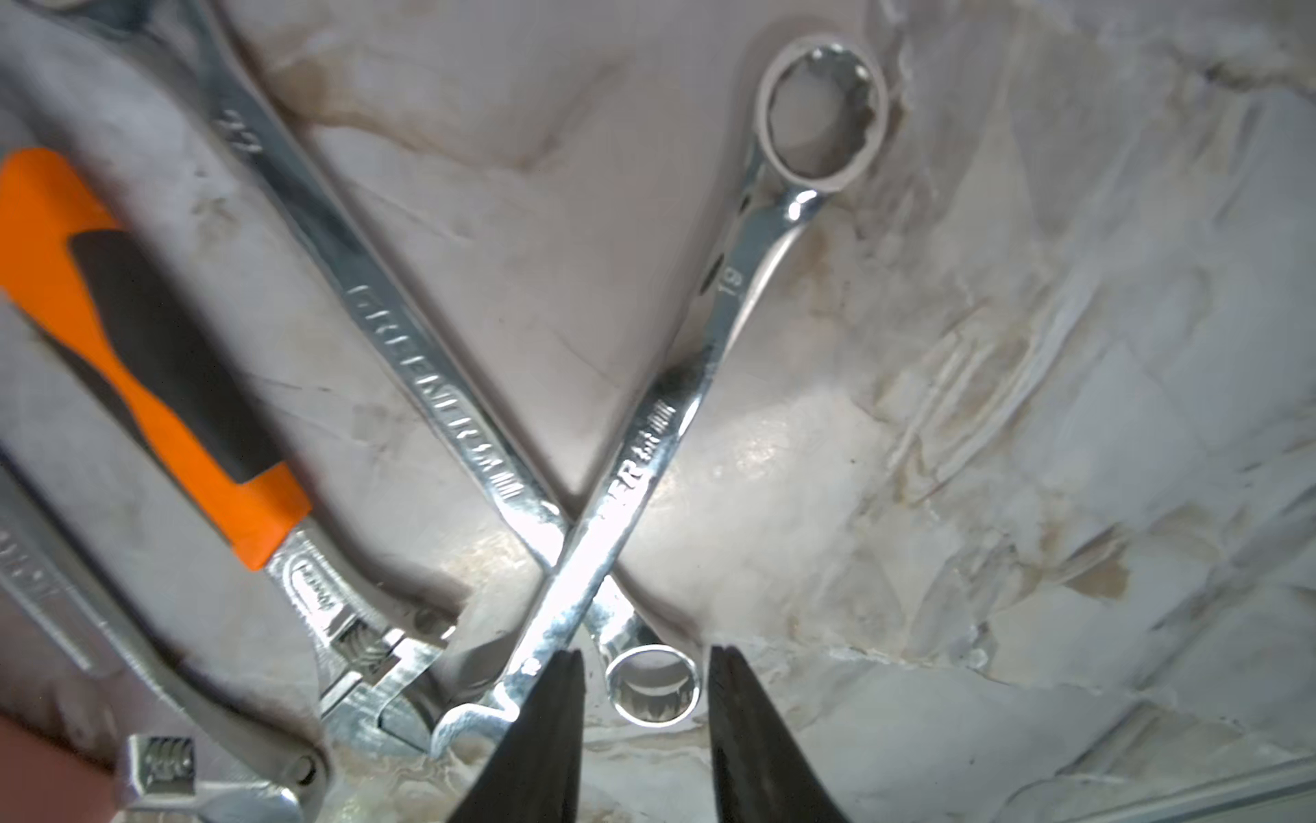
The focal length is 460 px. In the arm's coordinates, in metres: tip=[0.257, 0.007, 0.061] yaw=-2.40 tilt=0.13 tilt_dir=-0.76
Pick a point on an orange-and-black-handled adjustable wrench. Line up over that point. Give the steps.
Orange-and-black-handled adjustable wrench: pixel (134, 375)
Where the gripper would land: (653, 526)
Error right in the image: about -0.126 m
Error up in the image: about 0.049 m
Image right, in the arm's axes = (cos(yaw), sin(yaw)) = (cos(-2.40), sin(-2.40)) = (-0.737, -0.675)
Image up, in the arm's axes = (-sin(yaw), cos(yaw)) = (0.675, -0.737)
Move = error right * image right + error up * image up = -0.126 * (-0.737, -0.675) + 0.049 * (0.675, -0.737) = (0.126, 0.049) m
Goal = tip + move = (0.257, 0.007) + (0.126, 0.049) = (0.383, 0.056) m
Distance to move = sqrt(0.126^2 + 0.049^2) = 0.135 m
Lined up already (within 0.02 m)? 0.135 >= 0.02, so no
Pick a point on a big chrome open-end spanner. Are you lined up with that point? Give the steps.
Big chrome open-end spanner: pixel (171, 36)
Where the gripper would land: (653, 526)
Error right in the image: about -0.103 m
Error up in the image: about 0.116 m
Image right, in the arm's axes = (cos(yaw), sin(yaw)) = (cos(-2.40), sin(-2.40)) = (-0.737, -0.675)
Image up, in the arm's axes = (-sin(yaw), cos(yaw)) = (0.675, -0.737)
Move = error right * image right + error up * image up = -0.103 * (-0.737, -0.675) + 0.116 * (0.675, -0.737) = (0.154, -0.016) m
Goal = tip + move = (0.257, 0.007) + (0.154, -0.016) = (0.411, -0.009) m
Distance to move = sqrt(0.154^2 + (-0.016)^2) = 0.155 m
Lined up (within 0.02 m)? 0.155 >= 0.02, so no
